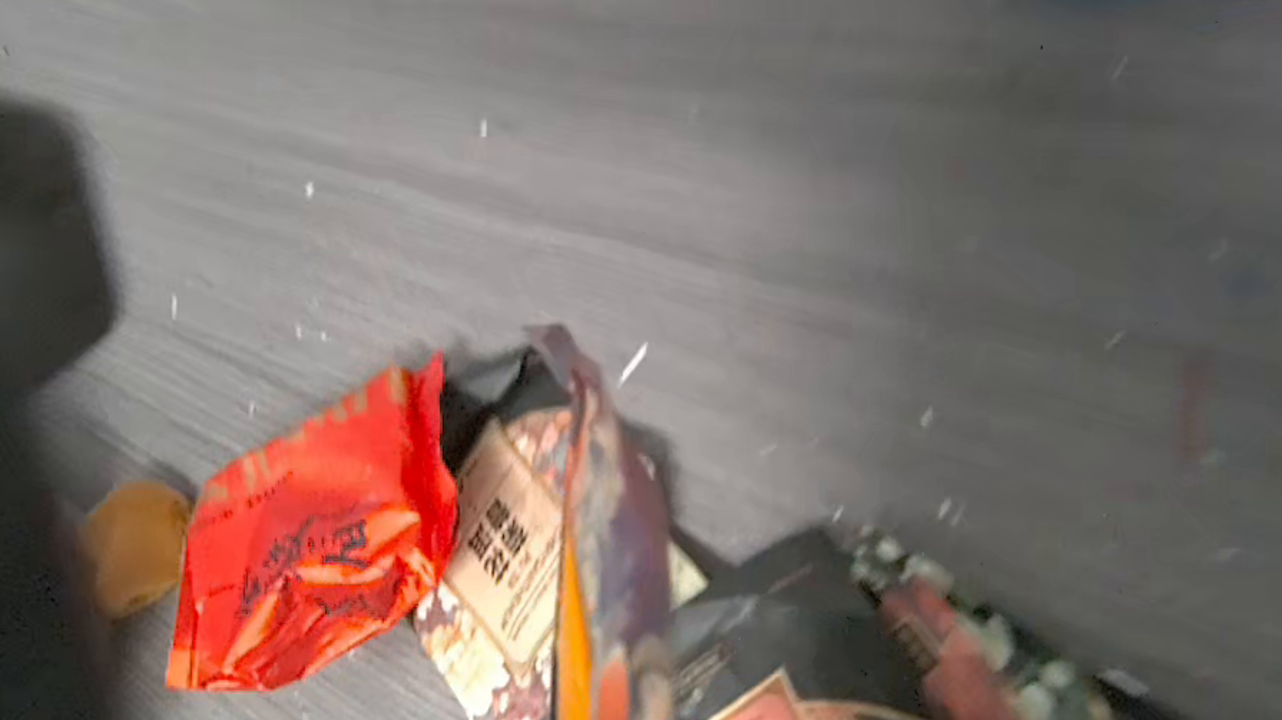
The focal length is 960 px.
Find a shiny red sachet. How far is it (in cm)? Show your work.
Pixel: (330, 516)
Edge pixels: (260, 450), (373, 636)
Span in pixels = √((373 − 260)² + (636 − 450)²) = 218 px
Physical span ≈ 5.5 cm
Distance from the camera = focal length × physical span ÷ span in pixels = 960 × 5.5 ÷ 218 = 24.2 cm
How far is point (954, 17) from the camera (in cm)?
19.9
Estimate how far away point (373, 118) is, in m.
0.285
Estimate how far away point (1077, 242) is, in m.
0.181
